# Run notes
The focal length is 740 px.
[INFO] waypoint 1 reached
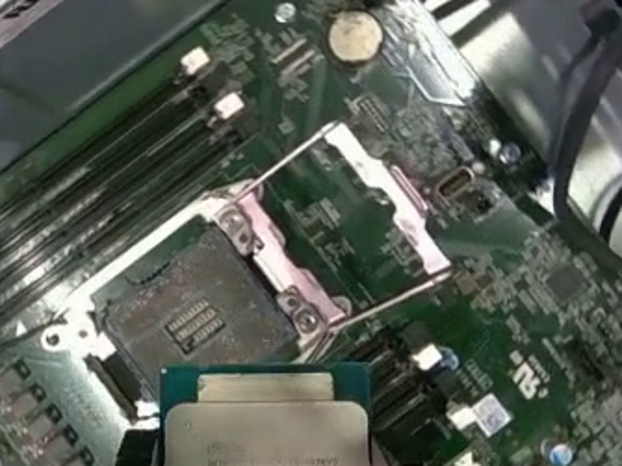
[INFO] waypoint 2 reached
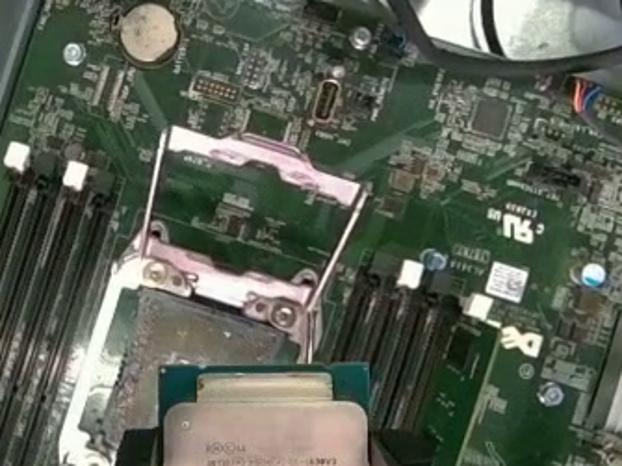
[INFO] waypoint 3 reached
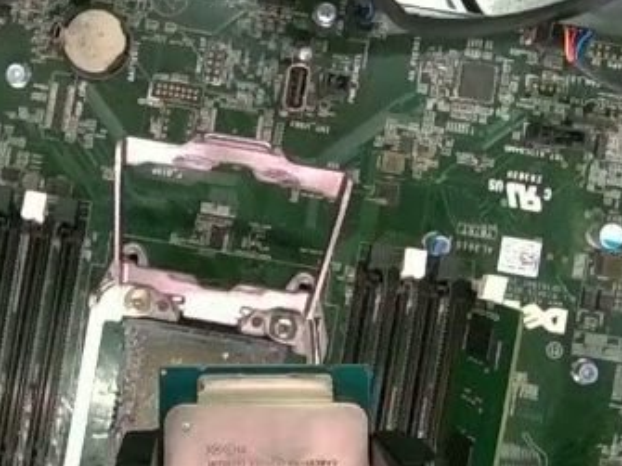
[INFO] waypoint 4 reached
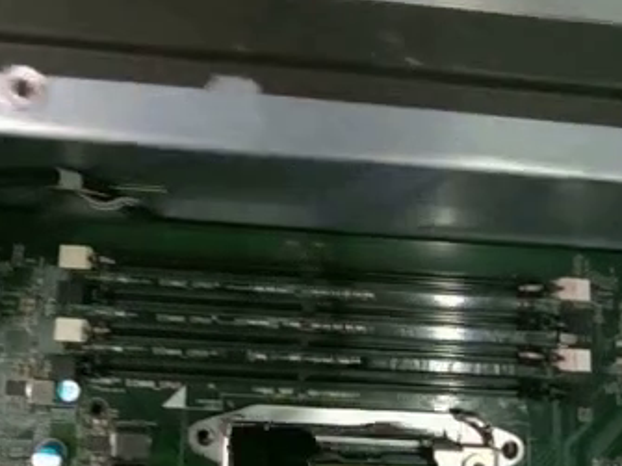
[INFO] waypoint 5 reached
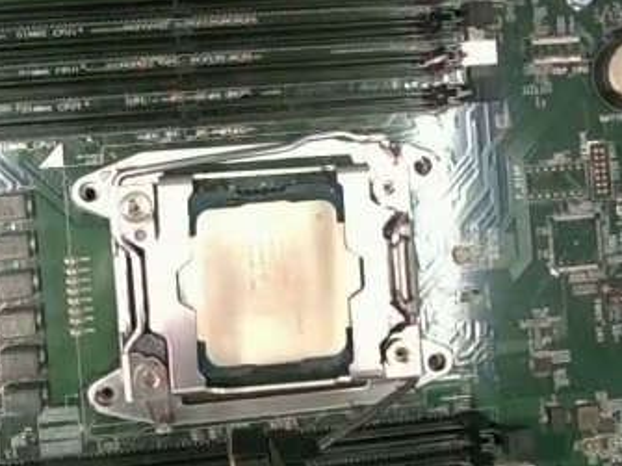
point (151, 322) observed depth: 196 millimetres
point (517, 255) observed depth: 224 millimetres
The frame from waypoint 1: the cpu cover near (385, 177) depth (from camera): 284 millimetres
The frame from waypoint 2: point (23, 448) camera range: 250 millimetres
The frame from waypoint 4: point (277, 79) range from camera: 81 millimetres
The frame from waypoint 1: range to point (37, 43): 187 millimetres
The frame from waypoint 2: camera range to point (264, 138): 257 millimetres
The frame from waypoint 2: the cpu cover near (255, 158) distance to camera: 256 millimetres
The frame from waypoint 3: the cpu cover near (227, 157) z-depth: 228 millimetres
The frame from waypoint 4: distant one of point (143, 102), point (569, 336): point (569, 336)
